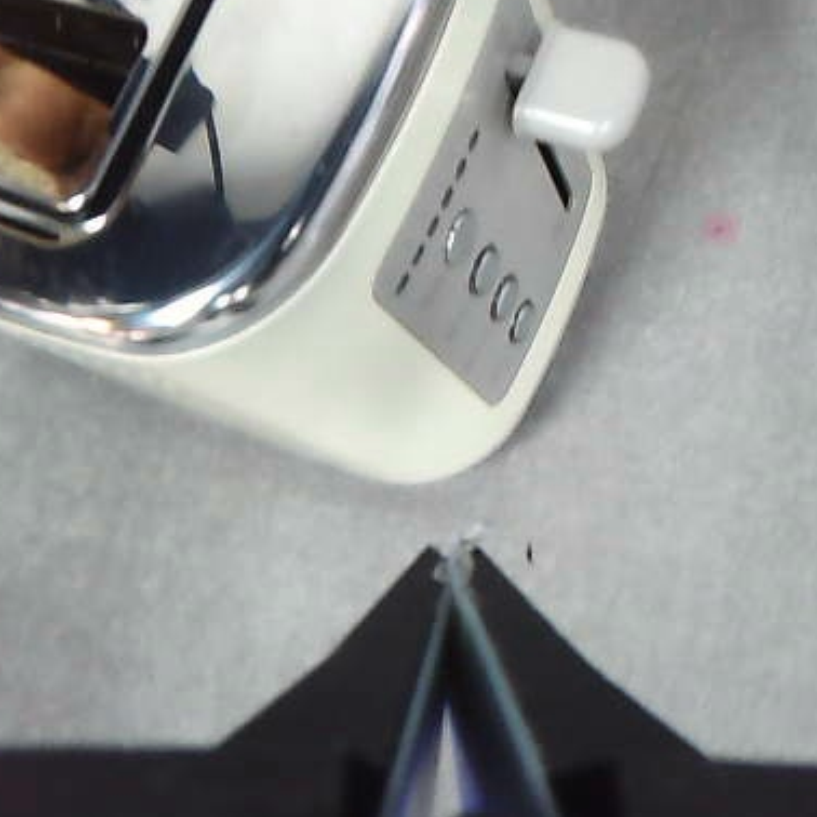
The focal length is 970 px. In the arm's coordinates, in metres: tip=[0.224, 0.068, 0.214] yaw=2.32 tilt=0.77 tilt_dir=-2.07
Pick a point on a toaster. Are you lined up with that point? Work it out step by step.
Toaster: at (247, 132)
Spot straight below the gripper: (648, 662)
Offset right in the picture: about -0.053 m
Offset up in the picture: about 0.091 m
Picture right, in the arm's axes = (cos(yaw), sin(yaw)) = (cos(2.32), sin(2.32)) = (-0.681, 0.732)
Picture up, in the arm's axes = (-sin(yaw), cos(yaw)) = (-0.732, -0.681)
Move = offset right * picture right + offset up * picture up = -0.053 * (-0.681, 0.732) + 0.091 * (-0.732, -0.681) = (-0.031, -0.101) m
Target = tip + move = (0.224, 0.068) + (-0.031, -0.101) = (0.193, -0.033) m
Distance to move = sqrt((-0.031)^2 + (-0.101)^2) = 0.106 m
Lined up (within 0.02 m)? 0.106 >= 0.02, so no
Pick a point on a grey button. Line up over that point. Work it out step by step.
Grey button: at (526, 314)
Spot straight below the gripper: (648, 662)
Offset right in the picture: about -0.023 m
Offset up in the picture: about 0.098 m
Picture right, in the arm's axes = (cos(yaw), sin(yaw)) = (cos(2.32), sin(2.32)) = (-0.681, 0.732)
Picture up, in the arm's axes = (-sin(yaw), cos(yaw)) = (-0.732, -0.681)
Move = offset right * picture right + offset up * picture up = -0.023 * (-0.681, 0.732) + 0.098 * (-0.732, -0.681) = (-0.056, -0.084) m
Target = tip + move = (0.224, 0.068) + (-0.056, -0.084) = (0.168, -0.016) m
Distance to move = sqrt((-0.056)^2 + (-0.084)^2) = 0.101 m
Lined up before the move (within 0.02 m)? 0.101 >= 0.02, so no
